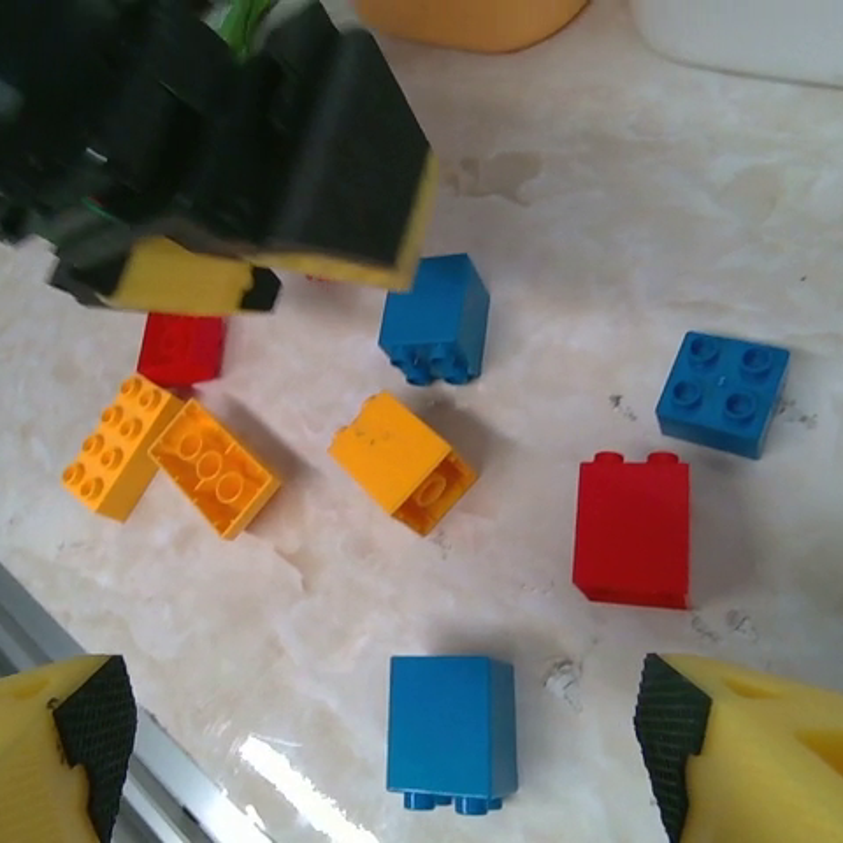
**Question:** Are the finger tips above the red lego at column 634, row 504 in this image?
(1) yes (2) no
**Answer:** 2

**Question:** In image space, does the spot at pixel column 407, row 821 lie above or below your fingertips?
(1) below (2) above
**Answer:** 1

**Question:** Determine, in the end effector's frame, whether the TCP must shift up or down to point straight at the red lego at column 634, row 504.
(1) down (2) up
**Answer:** 1

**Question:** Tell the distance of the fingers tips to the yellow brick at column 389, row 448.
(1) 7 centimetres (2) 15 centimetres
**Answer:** 2

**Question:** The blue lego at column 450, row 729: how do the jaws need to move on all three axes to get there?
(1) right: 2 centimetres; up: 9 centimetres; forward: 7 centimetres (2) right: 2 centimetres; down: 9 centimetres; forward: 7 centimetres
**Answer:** 2

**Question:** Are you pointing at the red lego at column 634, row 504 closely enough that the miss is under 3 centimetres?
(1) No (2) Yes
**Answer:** 1

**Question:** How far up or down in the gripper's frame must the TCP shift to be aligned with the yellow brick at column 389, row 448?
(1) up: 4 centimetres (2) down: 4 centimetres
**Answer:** 2

